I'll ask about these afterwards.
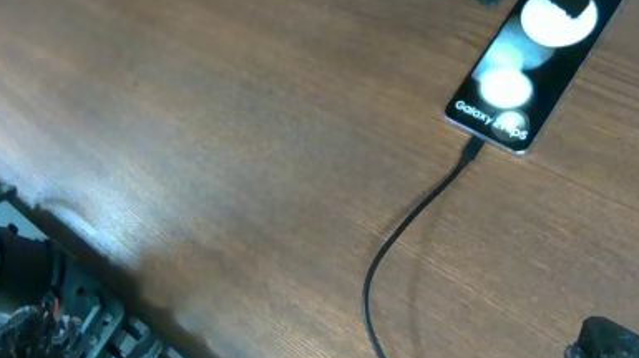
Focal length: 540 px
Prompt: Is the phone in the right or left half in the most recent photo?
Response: right

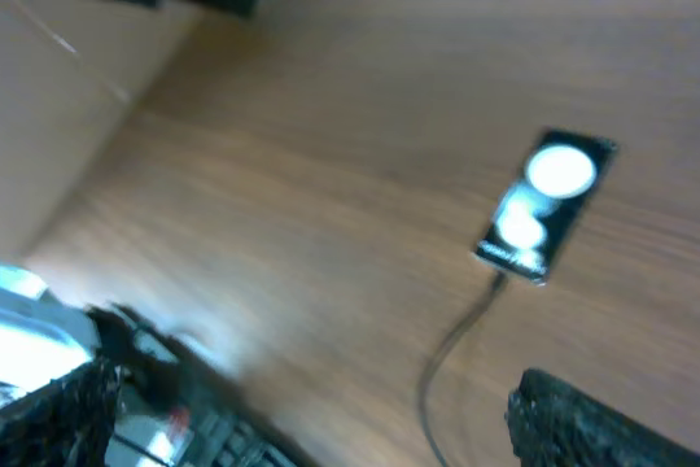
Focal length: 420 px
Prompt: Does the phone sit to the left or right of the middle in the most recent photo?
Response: right

